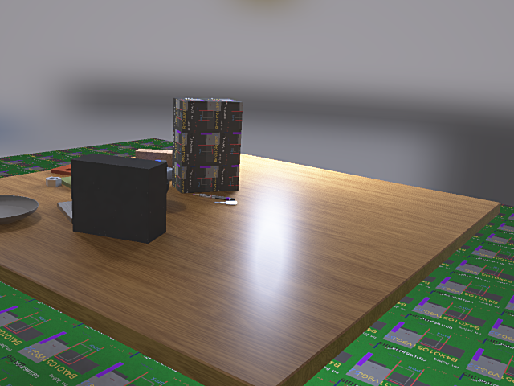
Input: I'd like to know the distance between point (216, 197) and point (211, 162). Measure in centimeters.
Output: around 10 centimeters
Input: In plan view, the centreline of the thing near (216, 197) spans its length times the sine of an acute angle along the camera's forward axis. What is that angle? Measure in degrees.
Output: around 18°
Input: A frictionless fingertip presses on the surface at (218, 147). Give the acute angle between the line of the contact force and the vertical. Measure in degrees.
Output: around 90°
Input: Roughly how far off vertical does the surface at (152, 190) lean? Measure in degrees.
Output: around 0°
